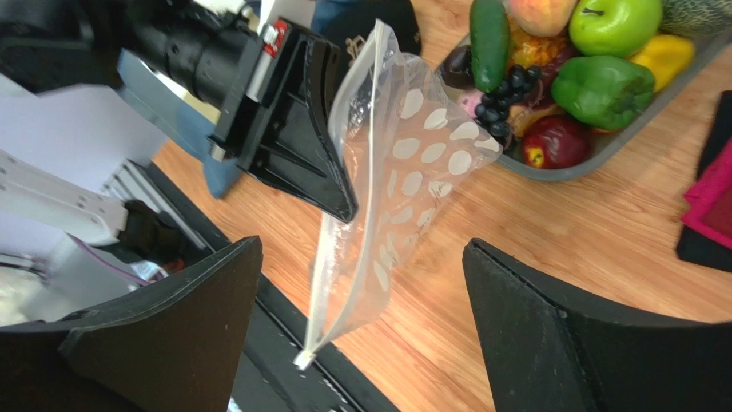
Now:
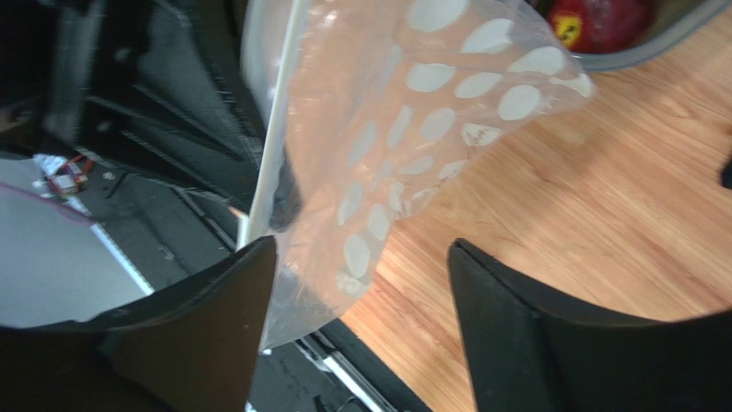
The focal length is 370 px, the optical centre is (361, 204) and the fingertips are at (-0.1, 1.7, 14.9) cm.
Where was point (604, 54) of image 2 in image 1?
[562, 169]
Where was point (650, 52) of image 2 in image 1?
[592, 166]
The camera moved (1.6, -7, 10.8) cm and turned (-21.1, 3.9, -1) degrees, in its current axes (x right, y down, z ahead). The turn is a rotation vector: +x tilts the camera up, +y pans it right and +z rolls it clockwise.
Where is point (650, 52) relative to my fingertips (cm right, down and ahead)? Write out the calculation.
Same point in image 1: (592, 166)
Lens distortion: small
Without the rotation = (592, 166) rotated by (21.1, -3.9, 1) degrees = (583, 25)
Shift in x = 583 - 650 = -67 px
Pixels from centre = 583 - 361 = 222 px
Depth = (focal length · move right - pixels from centre · move ahead) / shift = (370 · 1.6 - 222 · 10.8) / (-67) = (592 - 2397.6) / (-67) = -1805.6 / (-67) = 26.9 cm
Right of the camera ≈ 21.3 cm
Down from the camera ≈ -11.2 cm
Offset = (right, down, depth) - fingertips = (21.3, -11.2, 26.9) - (-0.1, 1.7, 14.9) = (21.4, -12.9, 12.0) cm
Between the fingers? no
